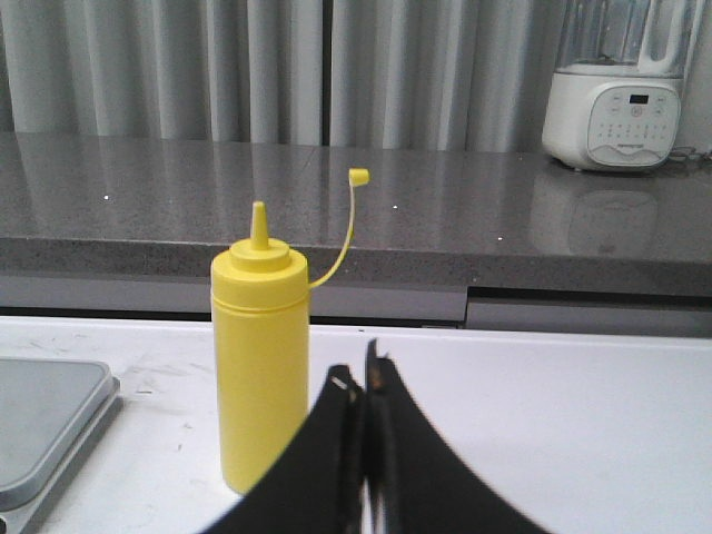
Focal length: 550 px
Out of the scale at (56, 401) and the bottle, the TCP is closer to the bottle.
